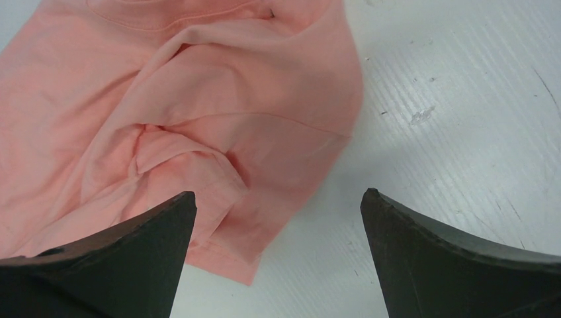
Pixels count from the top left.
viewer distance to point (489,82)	17.8 cm
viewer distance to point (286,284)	23.3 cm
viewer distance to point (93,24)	24.3 cm
